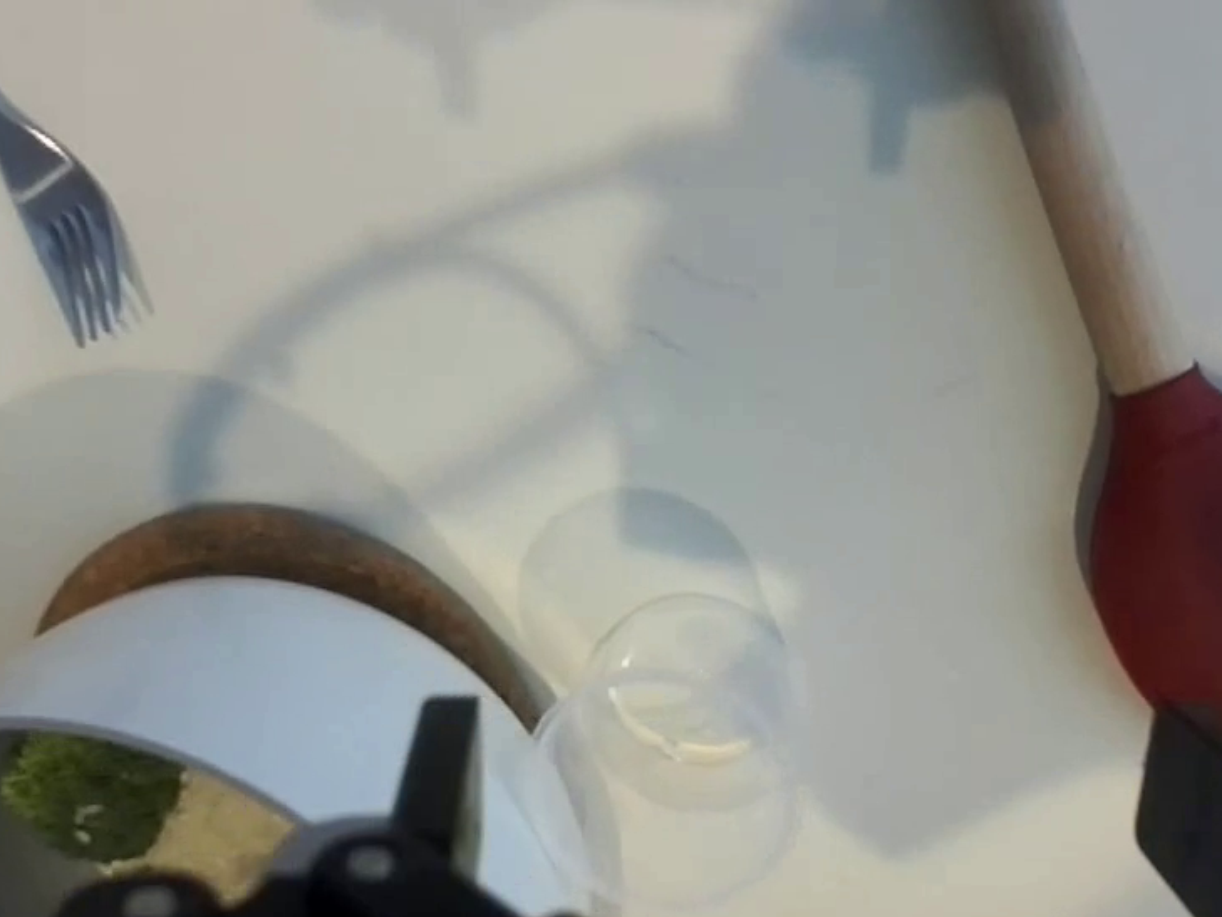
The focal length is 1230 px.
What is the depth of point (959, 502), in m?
0.330
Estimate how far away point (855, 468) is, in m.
0.332
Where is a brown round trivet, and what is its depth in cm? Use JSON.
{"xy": [222, 538], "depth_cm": 37.0}
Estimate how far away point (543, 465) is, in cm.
35.1
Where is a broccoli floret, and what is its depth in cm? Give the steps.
Location: (88, 790)
Edge pixels: (4, 777), (167, 818)
Size in pixels = √((167 - 4)² + (818 - 777)²) = 168 px
Physical size ≈ 5.0 cm
Depth = focal length × physical size / size in pixels = 1230 × 5.0 / 168 = 36.6 cm
